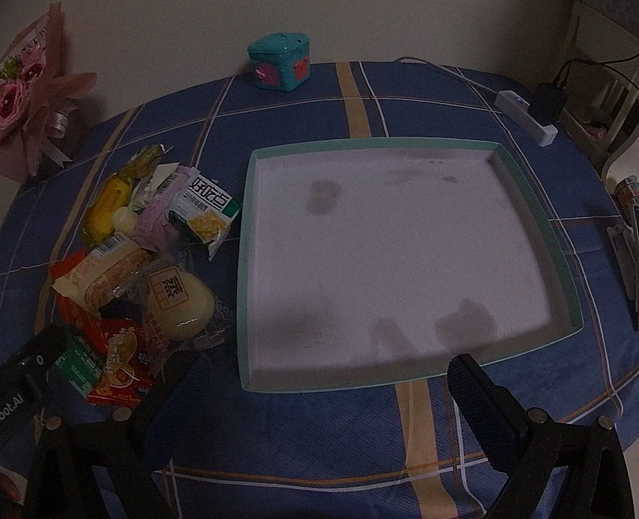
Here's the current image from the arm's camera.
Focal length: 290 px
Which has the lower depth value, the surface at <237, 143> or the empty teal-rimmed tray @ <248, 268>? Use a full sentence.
The nearer to the camera, of the surface at <237, 143> and the empty teal-rimmed tray @ <248, 268>, is the empty teal-rimmed tray @ <248, 268>.
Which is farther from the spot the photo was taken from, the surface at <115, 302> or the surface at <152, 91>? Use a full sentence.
Checking the surface at <115, 302> against the surface at <152, 91>, the farther from the camera turns out to be the surface at <152, 91>.
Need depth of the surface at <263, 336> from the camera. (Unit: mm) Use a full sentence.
The surface at <263, 336> lies at roughly 216 millimeters from the camera.
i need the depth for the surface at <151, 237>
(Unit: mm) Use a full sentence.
The camera sees the surface at <151, 237> at a depth of 244 millimeters.
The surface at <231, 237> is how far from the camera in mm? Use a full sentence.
The camera is separated from the surface at <231, 237> by 264 millimeters.
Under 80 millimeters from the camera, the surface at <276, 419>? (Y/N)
N
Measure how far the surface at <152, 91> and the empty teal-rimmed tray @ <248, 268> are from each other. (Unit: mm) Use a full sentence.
The empty teal-rimmed tray @ <248, 268> lies at a distance from the surface at <152, 91> of about 502 millimeters.
